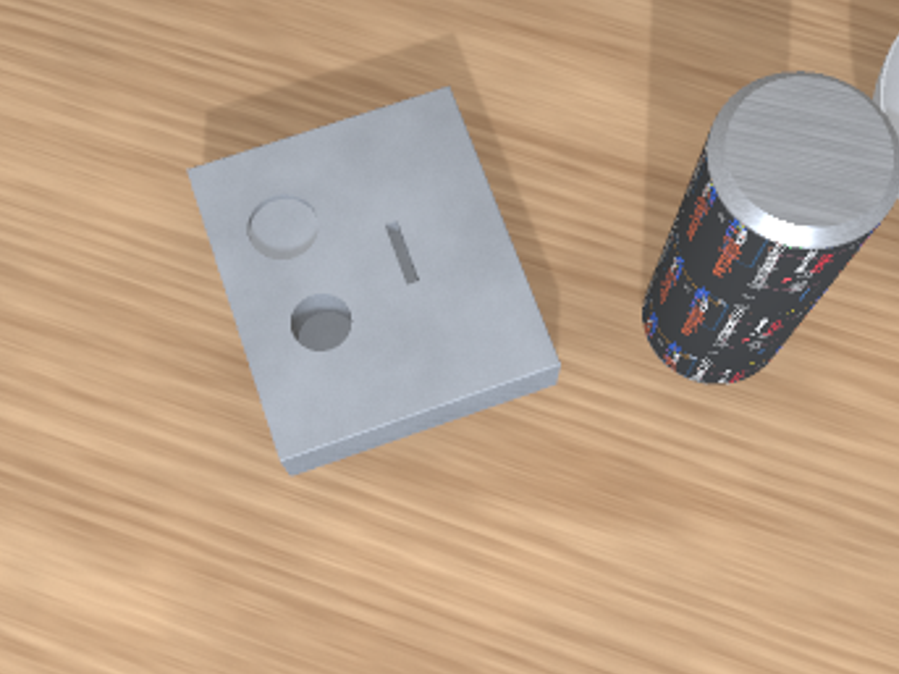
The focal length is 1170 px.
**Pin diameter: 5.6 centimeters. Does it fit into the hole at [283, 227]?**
No

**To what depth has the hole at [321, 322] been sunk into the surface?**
1.9 centimeters

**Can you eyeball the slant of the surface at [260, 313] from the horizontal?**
0°

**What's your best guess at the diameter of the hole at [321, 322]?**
2.2 centimeters

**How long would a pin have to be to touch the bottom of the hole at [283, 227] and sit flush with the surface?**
0.4 centimeters

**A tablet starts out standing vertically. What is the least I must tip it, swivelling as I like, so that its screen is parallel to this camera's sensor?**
71°

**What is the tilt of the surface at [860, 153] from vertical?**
90°

